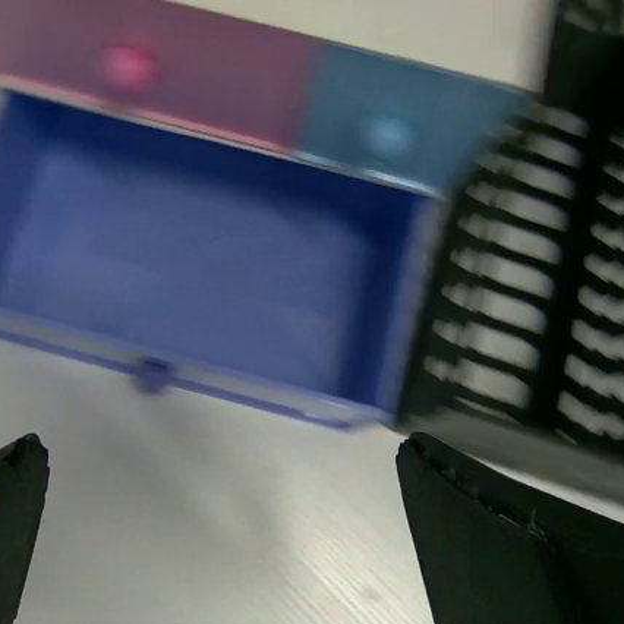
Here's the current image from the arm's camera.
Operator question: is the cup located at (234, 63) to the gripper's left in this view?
not in frame

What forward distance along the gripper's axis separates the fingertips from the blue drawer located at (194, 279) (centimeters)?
roughly 18.2 centimetres

